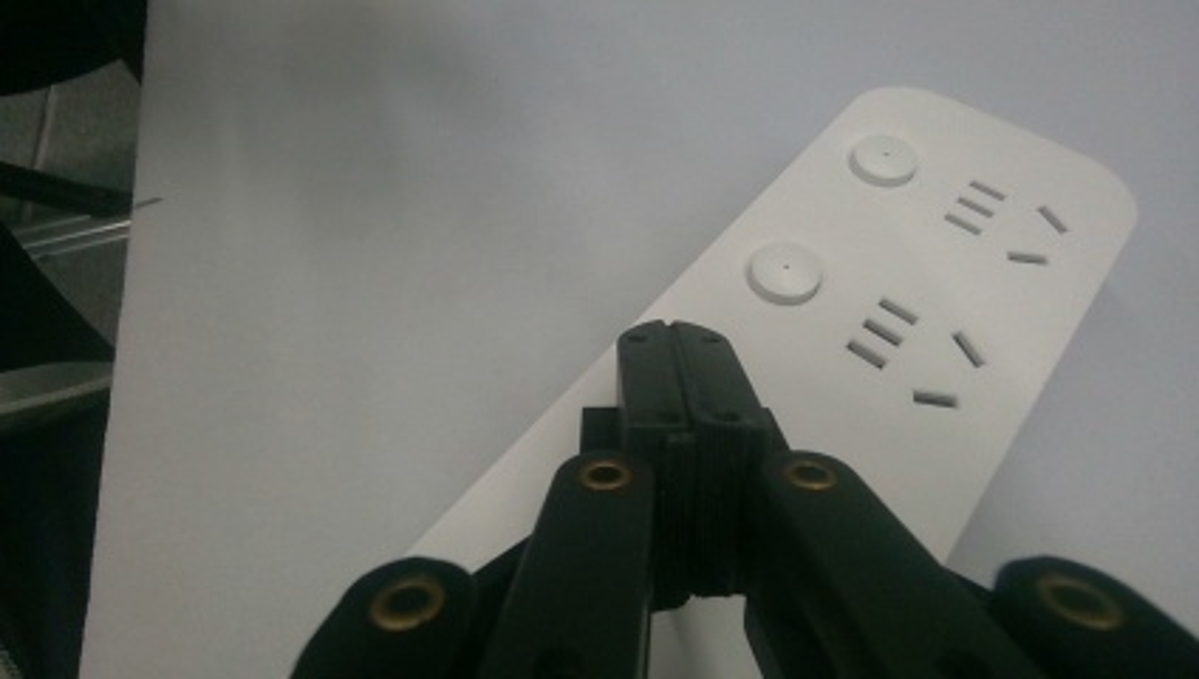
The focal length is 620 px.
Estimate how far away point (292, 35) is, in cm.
23.5
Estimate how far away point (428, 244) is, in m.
0.18
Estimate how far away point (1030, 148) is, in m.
0.14
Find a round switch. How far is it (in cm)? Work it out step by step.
Location: (784, 273)
Edges: (747, 274), (821, 274)
Size in pixels = 821 - 747 = 74 px
Physical size ~ 1.5 cm
Distance = focal length * physical size / size in pixels = 620 * 1.5 / 74 = 12.6 cm
